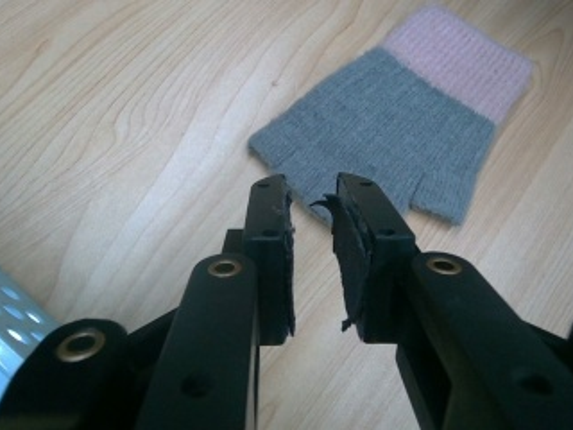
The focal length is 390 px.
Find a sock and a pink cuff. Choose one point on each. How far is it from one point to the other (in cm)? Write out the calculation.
Sock: pixel (396, 120), depth ≈ 22.3 cm
Pink cuff: pixel (468, 67), depth ≈ 24.4 cm
Gap in the image plane ≈ 6.5 cm
Depth gap = 24.4 - 22.3 = 2.1 cm
Straight-line distance = √(gap in the image plane² + depth gap²) = √(6.5² + 2.1²) = 6.8 cm
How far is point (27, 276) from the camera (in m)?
0.18
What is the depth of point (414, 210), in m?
0.21
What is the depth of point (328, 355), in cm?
18.1
